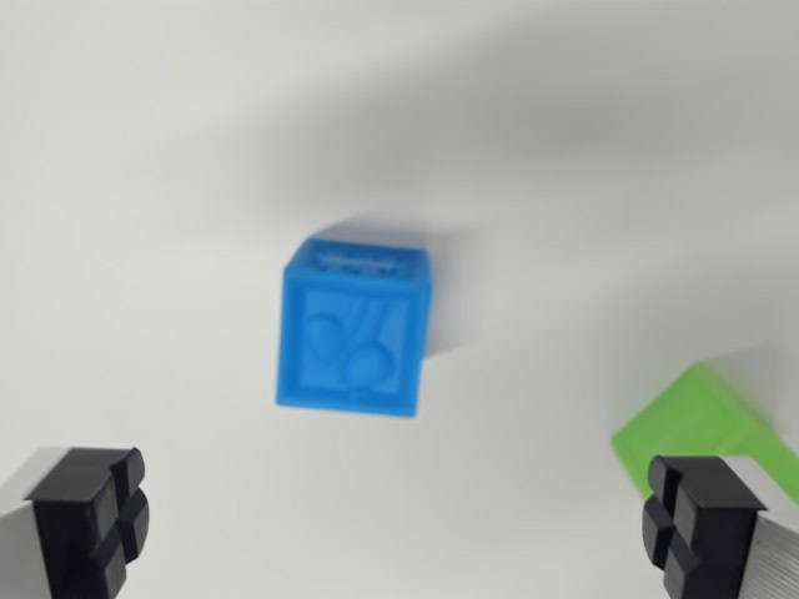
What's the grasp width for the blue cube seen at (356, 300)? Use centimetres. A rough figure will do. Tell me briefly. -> Measured across, the blue cube seen at (356, 300) comes to 5cm.
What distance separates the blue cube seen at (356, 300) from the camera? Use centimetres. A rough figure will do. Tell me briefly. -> Relative to the camera, the blue cube seen at (356, 300) sits at a depth of 23cm.
